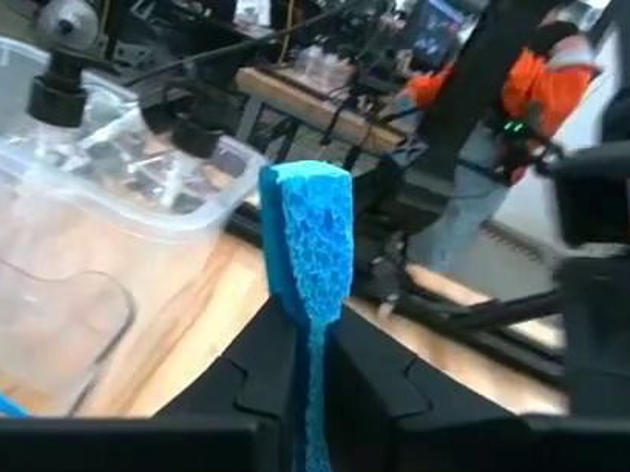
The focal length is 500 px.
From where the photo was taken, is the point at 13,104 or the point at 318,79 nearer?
the point at 13,104

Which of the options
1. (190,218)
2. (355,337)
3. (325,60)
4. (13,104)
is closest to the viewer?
(355,337)

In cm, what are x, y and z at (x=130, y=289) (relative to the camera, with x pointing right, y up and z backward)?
(-9.4, -2.7, -24.7)

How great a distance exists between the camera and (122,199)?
0.742 ft

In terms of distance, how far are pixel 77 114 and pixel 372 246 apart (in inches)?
14.00

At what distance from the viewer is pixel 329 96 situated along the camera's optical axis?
1.750 metres

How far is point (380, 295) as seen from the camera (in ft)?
1.810

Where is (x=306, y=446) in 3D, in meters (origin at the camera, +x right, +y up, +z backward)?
(-0.002, -0.039, -0.092)

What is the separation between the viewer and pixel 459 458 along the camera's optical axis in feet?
0.150

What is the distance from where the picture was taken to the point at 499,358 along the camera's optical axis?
0.574 meters

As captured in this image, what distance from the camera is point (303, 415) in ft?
0.300

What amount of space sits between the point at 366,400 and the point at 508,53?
1.464ft

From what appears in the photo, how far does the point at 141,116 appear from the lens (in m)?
0.312

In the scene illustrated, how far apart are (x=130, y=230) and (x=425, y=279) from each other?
1.651 feet

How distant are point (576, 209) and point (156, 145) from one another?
235 mm

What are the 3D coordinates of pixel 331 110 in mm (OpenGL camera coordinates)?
(49, 414, -1656)

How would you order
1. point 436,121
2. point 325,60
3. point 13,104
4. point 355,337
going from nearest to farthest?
point 355,337 → point 13,104 → point 436,121 → point 325,60

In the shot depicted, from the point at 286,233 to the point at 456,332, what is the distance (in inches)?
20.48

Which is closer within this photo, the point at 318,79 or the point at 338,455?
the point at 338,455

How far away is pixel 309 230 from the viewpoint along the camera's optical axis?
8.9 cm

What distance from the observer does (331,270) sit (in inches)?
3.57

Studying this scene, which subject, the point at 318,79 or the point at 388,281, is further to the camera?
the point at 318,79

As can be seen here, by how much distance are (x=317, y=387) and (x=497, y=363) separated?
533 millimetres
